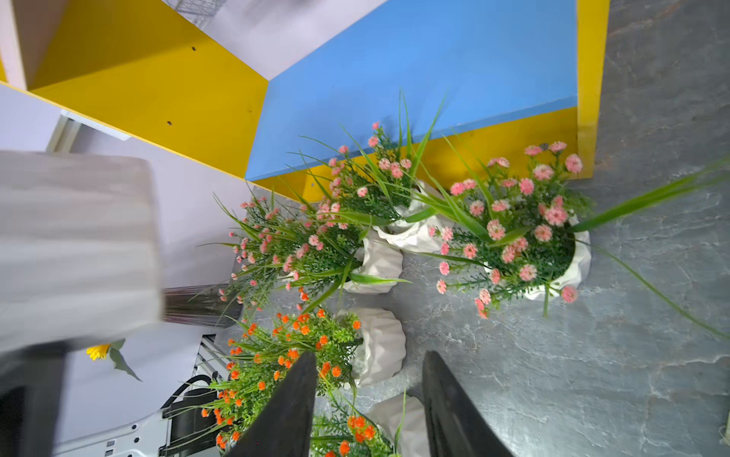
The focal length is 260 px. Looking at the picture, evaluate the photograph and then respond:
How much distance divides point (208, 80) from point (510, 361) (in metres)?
0.567

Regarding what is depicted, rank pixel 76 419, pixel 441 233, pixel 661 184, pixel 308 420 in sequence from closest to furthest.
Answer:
pixel 308 420
pixel 441 233
pixel 661 184
pixel 76 419

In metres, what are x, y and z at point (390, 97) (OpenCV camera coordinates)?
(0.026, -0.125, 0.276)

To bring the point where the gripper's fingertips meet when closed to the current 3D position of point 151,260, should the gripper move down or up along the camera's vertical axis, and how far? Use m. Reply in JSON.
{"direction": "up", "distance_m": 0.034}

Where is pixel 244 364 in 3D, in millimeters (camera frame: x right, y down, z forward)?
(-161, 175, 335)

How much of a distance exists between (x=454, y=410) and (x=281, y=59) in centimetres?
80.4

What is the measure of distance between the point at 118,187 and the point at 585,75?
0.261 m

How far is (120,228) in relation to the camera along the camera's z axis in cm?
11.3

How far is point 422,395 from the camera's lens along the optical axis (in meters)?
0.325

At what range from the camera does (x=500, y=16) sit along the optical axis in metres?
0.215

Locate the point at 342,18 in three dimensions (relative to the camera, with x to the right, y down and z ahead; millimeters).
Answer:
(-52, -404, 544)

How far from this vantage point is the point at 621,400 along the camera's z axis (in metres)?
0.221

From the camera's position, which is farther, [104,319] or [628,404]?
[628,404]

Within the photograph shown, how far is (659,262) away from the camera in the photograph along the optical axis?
0.227 metres

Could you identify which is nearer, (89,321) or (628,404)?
(89,321)

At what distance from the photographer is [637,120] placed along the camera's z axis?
258 mm

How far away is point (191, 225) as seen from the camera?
27.97 inches

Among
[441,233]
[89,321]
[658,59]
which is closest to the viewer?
[89,321]

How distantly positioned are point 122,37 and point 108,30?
0.043 feet

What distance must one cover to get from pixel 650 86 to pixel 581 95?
0.577 feet

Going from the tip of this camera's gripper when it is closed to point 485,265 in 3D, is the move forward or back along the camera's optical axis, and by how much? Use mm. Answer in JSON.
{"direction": "forward", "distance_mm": 98}

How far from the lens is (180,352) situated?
0.703 m

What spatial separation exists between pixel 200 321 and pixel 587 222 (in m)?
0.720

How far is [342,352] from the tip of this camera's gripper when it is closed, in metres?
0.199

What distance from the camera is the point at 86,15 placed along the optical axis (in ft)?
1.039

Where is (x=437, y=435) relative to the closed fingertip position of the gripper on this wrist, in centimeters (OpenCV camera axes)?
(2.1, 1.0, -1.7)

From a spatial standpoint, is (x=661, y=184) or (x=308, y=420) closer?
(x=308, y=420)
